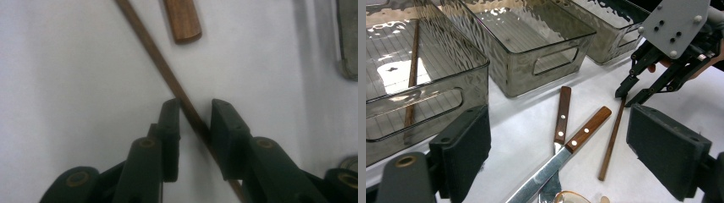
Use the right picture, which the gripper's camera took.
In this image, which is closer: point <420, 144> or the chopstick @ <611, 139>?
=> Point <420, 144>.
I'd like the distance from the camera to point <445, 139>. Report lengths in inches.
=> Approximately 2.6 inches.
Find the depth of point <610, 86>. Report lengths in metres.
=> Approximately 0.321 metres.
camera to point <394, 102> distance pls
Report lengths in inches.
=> Approximately 5.6 inches.
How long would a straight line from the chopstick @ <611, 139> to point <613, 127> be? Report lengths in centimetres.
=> Approximately 2.5 centimetres.
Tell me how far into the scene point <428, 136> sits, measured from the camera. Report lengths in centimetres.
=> Approximately 19.5 centimetres.
